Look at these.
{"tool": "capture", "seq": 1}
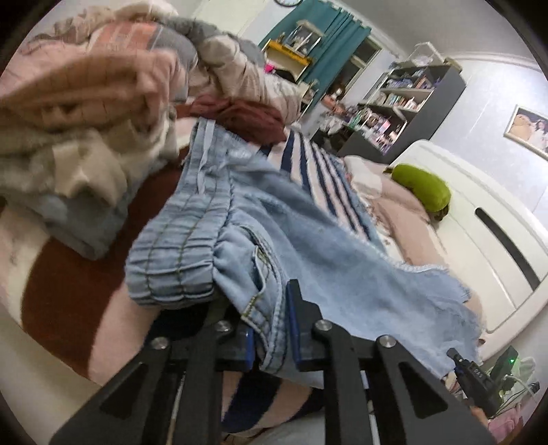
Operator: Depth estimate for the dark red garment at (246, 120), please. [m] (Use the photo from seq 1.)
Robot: 0.485 m
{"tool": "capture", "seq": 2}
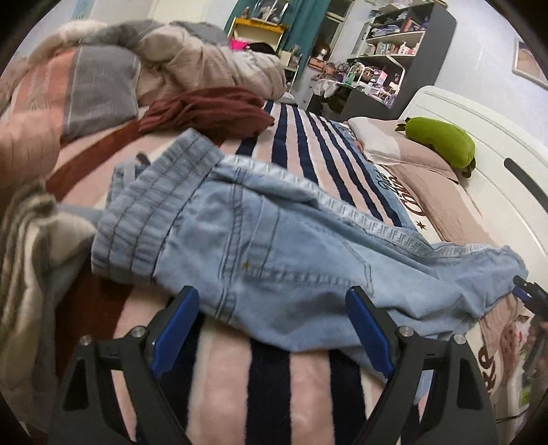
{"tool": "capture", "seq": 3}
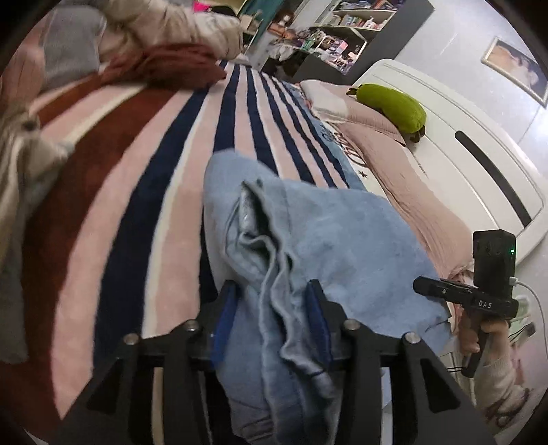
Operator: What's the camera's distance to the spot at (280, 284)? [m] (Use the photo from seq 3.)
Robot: 0.110 m
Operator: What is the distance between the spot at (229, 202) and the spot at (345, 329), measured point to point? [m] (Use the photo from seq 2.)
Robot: 0.137 m
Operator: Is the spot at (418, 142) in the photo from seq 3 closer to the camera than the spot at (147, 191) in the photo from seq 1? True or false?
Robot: false
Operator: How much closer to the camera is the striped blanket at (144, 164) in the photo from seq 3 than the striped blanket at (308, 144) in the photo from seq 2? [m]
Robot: 0.400 m
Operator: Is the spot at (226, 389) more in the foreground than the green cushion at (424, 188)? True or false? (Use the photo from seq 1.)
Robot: true
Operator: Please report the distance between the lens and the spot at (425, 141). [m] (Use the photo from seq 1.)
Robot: 1.205 m
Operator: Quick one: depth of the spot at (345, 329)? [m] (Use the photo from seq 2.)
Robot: 0.145 m
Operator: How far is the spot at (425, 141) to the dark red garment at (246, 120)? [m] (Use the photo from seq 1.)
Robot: 1.511 m
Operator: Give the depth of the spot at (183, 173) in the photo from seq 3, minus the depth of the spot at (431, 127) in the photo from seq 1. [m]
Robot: -1.040 m
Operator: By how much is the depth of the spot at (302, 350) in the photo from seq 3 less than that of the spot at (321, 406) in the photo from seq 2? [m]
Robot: 0.026 m
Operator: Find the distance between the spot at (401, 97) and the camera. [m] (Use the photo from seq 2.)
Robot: 1.079 m
